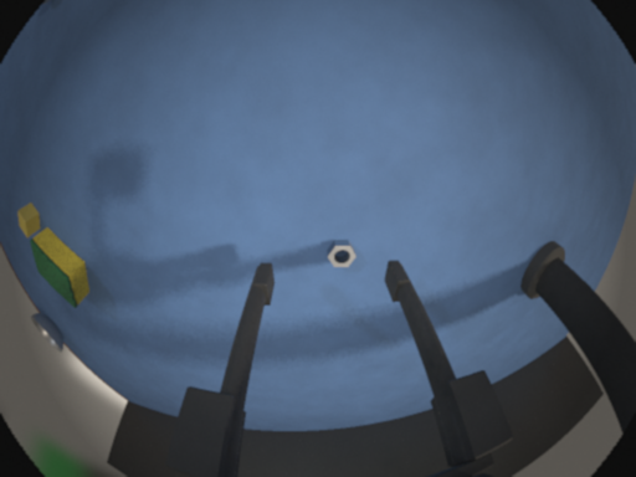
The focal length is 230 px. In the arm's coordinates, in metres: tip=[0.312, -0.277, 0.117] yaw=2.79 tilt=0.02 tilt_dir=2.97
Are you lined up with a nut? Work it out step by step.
Nut: at (340, 258)
Going straight down, the gripper lands at: (326, 244)
Offset right in the picture ≈ 0.011 m
Offset up in the picture ≈ -0.012 m
Picture right, in the arm's axes = (cos(yaw), sin(yaw)) = (cos(2.79), sin(2.79)) = (-0.939, 0.344)
Picture up, in the arm's axes = (-sin(yaw), cos(yaw)) = (-0.344, -0.939)
Move = offset right · picture right + offset up · picture up = 0.011 · (-0.939, 0.344) + (-0.012) · (-0.344, -0.939) = (-0.006, 0.015) m
Goal = tip + move = (0.312, -0.277) + (-0.006, 0.015) = (0.306, -0.262) m
Distance to move = √((-0.006)² + 0.015²) = 0.016 m
Lined up (within 0.02 m)? 0.016 < 0.02, so yes
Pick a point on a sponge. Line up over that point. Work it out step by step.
Sponge: at (70, 265)
Going straight down, the gripper lands at: (326, 244)
Offset right in the picture ≈ -0.320 m
Offset up in the picture ≈ -0.013 m
Picture right, in the arm's axes = (cos(yaw), sin(yaw)) = (cos(2.79), sin(2.79)) = (-0.939, 0.344)
Picture up, in the arm's axes = (-sin(yaw), cos(yaw)) = (-0.344, -0.939)
Move = offset right · picture right + offset up · picture up = -0.320 · (-0.939, 0.344) + (-0.013) · (-0.344, -0.939) = (0.305, -0.098) m
Goal = tip + move = (0.312, -0.277) + (0.305, -0.098) = (0.617, -0.375) m
Distance to move = √(0.305² + (-0.098)²) = 0.320 m
Lined up already (within 0.02 m)? 0.320 ≥ 0.02, so no
